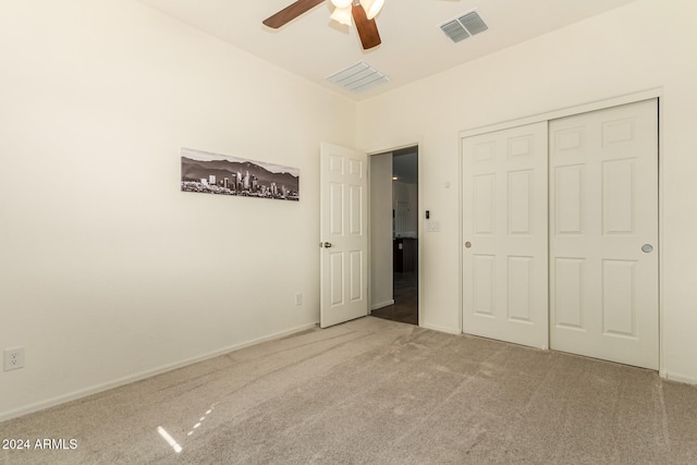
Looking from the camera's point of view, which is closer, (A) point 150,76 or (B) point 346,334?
(A) point 150,76

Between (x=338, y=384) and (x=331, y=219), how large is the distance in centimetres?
193

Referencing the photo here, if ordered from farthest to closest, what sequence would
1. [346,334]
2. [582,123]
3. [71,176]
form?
[346,334] > [582,123] > [71,176]

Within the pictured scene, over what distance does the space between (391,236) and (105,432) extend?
384 cm

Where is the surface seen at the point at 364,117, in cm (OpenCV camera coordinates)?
(21, -154, 425)

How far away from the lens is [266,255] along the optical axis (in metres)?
3.26

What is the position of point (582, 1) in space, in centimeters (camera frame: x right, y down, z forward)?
(179, -177, 243)

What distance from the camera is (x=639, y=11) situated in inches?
95.8

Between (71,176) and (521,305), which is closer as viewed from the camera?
(71,176)

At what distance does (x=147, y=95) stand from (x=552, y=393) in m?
3.64

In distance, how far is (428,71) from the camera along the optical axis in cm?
347

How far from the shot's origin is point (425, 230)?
363cm

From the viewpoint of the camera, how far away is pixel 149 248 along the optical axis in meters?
2.47

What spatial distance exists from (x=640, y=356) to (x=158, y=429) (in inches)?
135

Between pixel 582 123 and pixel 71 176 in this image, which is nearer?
pixel 71 176

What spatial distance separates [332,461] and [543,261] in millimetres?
2451

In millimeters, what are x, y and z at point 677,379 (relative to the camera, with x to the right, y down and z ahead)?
(2366, 1056, 2285)

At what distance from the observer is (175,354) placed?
261cm

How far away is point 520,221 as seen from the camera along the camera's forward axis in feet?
9.95

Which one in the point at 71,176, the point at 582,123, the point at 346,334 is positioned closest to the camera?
the point at 71,176

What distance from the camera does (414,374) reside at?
2.44 meters

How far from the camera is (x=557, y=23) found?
269 centimetres

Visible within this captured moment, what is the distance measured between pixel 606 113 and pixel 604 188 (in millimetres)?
617
